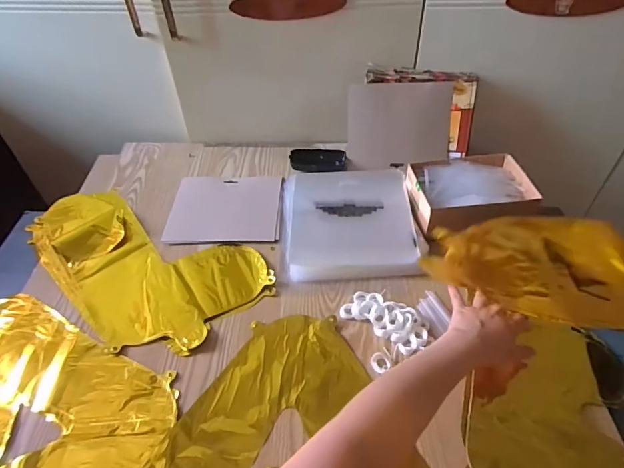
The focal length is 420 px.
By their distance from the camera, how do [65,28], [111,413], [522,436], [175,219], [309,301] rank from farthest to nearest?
1. [65,28]
2. [175,219]
3. [309,301]
4. [111,413]
5. [522,436]

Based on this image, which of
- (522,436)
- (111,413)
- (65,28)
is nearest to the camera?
(522,436)

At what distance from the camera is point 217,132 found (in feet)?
2.964

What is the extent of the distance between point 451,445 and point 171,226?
1.858 ft

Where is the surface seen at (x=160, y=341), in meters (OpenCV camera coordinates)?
(-0.215, 0.153, 0.596)

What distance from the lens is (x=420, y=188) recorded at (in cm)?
70.0

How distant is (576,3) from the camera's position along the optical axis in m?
0.704

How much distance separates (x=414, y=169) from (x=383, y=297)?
0.799ft

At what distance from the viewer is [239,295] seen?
0.640 meters

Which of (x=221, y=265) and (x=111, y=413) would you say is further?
(x=221, y=265)

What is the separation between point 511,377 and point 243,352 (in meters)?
0.355

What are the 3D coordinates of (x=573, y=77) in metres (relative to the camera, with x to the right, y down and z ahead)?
(0.518, -0.311, 0.836)

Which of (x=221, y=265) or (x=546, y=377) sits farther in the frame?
(x=221, y=265)

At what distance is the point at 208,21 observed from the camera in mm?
752

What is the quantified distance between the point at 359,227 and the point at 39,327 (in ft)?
1.672

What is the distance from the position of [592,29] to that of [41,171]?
1357mm

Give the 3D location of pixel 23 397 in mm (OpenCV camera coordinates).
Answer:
(-375, 213, 547)

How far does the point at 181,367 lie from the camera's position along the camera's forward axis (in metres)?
0.569

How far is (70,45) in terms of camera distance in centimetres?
128.0

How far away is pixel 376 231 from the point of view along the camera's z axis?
706 mm

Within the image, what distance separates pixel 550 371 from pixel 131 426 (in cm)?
53.5

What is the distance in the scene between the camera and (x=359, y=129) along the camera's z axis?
0.818 meters

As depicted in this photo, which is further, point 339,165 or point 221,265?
point 339,165
